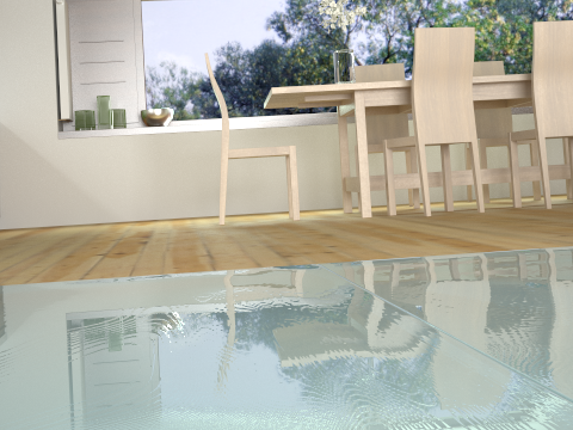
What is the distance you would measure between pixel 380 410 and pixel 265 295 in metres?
1.17

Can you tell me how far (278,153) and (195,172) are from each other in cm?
183

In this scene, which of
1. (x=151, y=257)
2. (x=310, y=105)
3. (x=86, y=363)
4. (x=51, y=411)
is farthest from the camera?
(x=310, y=105)

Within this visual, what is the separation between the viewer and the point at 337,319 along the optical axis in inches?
72.7

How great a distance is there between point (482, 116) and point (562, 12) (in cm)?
168

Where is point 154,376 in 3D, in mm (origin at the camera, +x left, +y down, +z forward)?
(171, 208, 1405)

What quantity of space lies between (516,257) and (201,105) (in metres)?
5.73

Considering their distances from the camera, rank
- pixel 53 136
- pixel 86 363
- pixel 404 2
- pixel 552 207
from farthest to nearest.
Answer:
pixel 404 2, pixel 53 136, pixel 552 207, pixel 86 363

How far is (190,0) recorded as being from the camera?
8.32 meters

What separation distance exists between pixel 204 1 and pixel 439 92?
3141mm

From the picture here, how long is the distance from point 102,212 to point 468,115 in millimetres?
3181

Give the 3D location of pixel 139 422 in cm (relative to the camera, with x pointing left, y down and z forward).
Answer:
(16, 22, 114)

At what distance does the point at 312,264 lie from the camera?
3023 millimetres

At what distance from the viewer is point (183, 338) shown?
1.73 metres

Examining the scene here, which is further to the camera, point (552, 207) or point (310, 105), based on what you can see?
point (310, 105)

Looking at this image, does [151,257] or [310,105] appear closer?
[151,257]

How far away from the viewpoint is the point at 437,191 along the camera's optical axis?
8.14 m

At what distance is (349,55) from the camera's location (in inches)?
252

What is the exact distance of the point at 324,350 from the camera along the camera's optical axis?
1.53 meters

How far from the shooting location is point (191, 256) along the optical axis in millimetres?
3684

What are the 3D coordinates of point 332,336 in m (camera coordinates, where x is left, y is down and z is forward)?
(-0.07, 0.18, 1.66)

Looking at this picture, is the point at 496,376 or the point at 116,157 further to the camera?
the point at 116,157

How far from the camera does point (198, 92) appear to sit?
27.4ft
